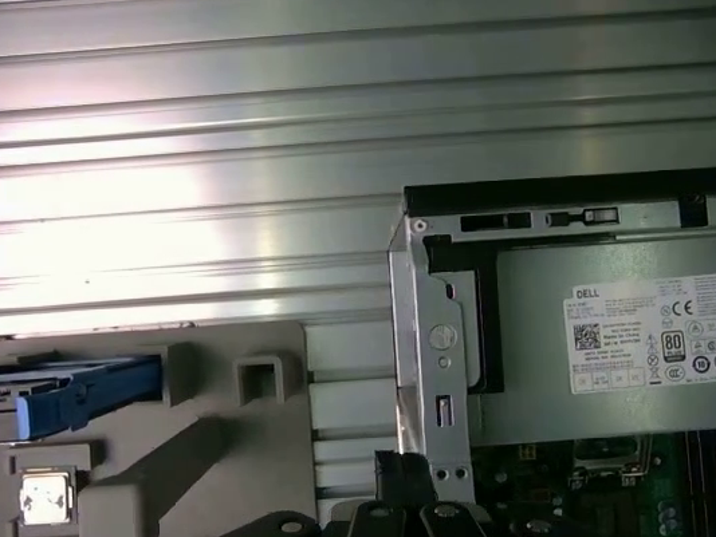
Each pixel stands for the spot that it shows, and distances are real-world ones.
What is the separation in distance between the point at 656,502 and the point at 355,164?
30.1 centimetres

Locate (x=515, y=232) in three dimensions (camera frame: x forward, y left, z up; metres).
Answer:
(0.200, -0.060, 0.014)

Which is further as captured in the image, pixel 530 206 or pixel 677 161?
pixel 677 161

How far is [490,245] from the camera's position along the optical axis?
201 mm

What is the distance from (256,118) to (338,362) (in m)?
0.181

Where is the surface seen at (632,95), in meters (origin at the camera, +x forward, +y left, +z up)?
(0.372, -0.196, 0.123)

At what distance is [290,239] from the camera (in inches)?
14.61

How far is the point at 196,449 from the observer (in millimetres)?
315

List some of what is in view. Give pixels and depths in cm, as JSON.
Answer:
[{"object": "ribbed metal tabletop", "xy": [208, 79], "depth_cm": 37.9}, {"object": "power supply", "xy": [637, 334], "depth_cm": 20.5}, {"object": "green motherboard", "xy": [610, 508], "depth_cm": 33.6}]

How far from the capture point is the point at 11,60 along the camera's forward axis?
15.08 inches

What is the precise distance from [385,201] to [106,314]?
21.0 centimetres

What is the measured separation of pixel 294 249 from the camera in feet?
1.216

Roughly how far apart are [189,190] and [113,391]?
15.7 cm

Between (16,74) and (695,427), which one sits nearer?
(695,427)

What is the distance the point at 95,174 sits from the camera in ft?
1.236

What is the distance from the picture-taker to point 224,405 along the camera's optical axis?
14.18 inches

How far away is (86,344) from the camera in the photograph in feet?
1.197

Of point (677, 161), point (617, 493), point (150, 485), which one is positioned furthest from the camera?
point (677, 161)
